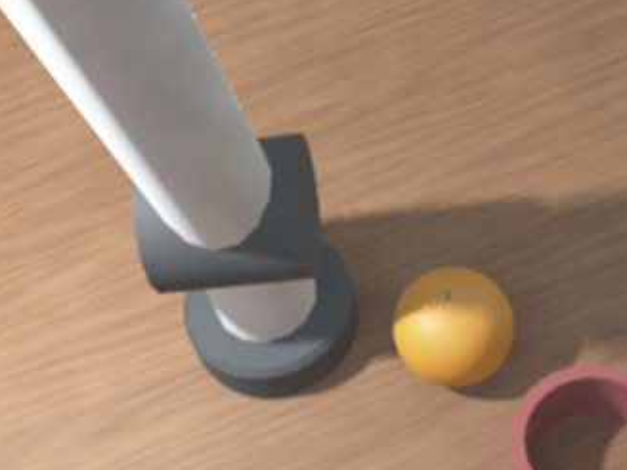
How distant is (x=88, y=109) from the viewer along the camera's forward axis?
1.732 ft

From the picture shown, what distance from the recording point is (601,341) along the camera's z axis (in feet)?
2.512

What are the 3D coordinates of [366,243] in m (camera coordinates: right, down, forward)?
(0.035, 0.006, 0.835)

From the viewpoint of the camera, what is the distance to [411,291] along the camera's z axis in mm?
741

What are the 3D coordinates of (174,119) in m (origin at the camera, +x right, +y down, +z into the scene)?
(-0.059, -0.050, 0.539)

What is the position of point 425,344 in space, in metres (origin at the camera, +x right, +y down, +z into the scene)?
(0.064, 0.063, 0.724)

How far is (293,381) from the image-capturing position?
0.767 meters

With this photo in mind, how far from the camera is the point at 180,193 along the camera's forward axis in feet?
1.976

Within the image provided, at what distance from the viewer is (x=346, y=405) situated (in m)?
0.773

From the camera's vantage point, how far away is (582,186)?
829 mm

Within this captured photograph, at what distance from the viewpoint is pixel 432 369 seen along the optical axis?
2.393ft

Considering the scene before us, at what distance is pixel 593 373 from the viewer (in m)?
0.703
